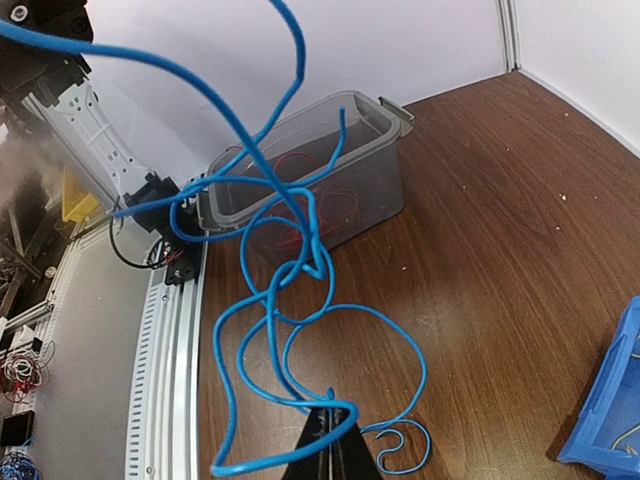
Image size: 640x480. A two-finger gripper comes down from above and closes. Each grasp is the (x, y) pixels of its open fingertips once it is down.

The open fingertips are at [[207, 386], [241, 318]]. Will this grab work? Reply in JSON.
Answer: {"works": true}

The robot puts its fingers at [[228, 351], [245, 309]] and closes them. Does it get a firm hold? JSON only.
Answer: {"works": true}

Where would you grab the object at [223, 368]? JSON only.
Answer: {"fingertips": [[210, 393], [230, 322]]}

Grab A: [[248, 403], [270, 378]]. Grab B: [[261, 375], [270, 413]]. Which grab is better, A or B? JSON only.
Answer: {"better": "A", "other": "slips"}

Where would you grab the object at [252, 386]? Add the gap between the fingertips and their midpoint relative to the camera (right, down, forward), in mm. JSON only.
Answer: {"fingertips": [[254, 400], [273, 382]], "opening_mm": 29, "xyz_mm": [-62, 158, 321]}

